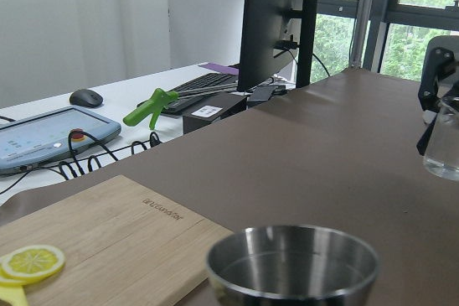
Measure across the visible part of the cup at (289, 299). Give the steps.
Physical size ≈ 6.2 cm
Edge pixels: (217, 299), (366, 299)
Size in the image = 366 − 217 = 149 px
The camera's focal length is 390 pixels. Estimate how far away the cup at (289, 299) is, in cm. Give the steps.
Distance = focal length × physical size ÷ size in the image = 390 × 6.2 ÷ 149 = 16.2 cm
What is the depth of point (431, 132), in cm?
36.1
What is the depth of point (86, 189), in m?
0.548
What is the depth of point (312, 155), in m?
0.728
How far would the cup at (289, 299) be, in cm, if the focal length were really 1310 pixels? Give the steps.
Distance = focal length × physical size ÷ size in the image = 1310 × 6.2 ÷ 149 = 54.5 cm
